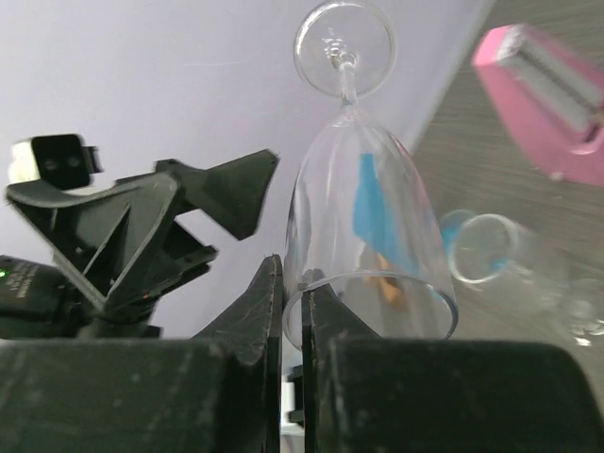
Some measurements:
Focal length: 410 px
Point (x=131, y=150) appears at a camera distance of sixty-three centimetres.
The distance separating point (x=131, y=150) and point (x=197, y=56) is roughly eighteen centimetres.
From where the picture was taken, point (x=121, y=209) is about twenty-two centimetres away.
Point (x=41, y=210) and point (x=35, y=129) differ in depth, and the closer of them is point (x=41, y=210).
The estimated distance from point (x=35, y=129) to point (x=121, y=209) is forty-seven centimetres.
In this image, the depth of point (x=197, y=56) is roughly sixty-three centimetres.
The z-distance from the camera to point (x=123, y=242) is twenty-two centimetres.
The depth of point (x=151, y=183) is twenty-one centimetres.
